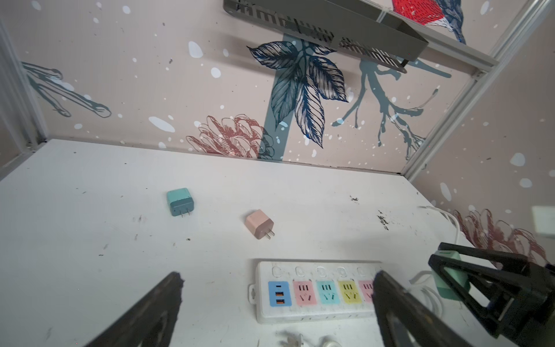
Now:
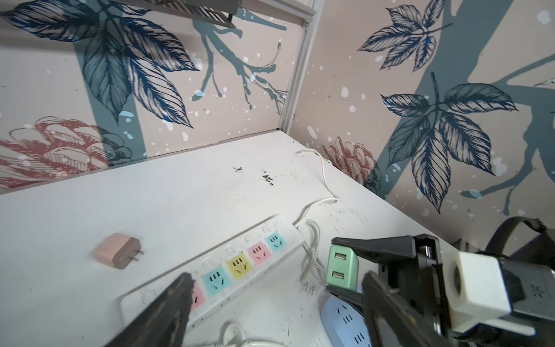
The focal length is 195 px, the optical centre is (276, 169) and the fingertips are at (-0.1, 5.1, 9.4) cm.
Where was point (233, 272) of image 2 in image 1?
[343, 294]
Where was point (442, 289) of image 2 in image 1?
out of view
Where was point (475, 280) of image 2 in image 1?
out of view
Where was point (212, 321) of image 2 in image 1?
[316, 326]
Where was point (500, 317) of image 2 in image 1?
out of view
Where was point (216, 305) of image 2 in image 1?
[324, 314]
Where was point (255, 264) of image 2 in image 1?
[364, 299]
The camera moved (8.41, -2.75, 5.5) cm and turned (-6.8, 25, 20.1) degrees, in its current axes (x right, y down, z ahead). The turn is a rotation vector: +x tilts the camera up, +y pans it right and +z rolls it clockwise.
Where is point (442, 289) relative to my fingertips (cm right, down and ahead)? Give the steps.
Match in image 1: out of view, so can't triangulate
Depth by eye: about 18.0 cm
Right of the camera: about 15.3 cm
Down from the camera: about 10.4 cm
Offset = (right, down, depth) - fingertips = (15.3, 10.4, 18.0) - (-0.1, 5.1, 9.4) = (15.4, 5.3, 8.6) cm
If I closed now, would that point be between the fingertips? no
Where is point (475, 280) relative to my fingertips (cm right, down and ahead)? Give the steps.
Match in image 1: out of view, so can't triangulate
Depth by eye: about 12.4 cm
Right of the camera: about 12.7 cm
Down from the camera: about 6.6 cm
Offset = (right, down, depth) - fingertips = (12.7, 6.6, 12.4) - (-0.1, 5.1, 9.4) = (12.8, 1.5, 3.0) cm
If I closed now, would that point be between the fingertips? no
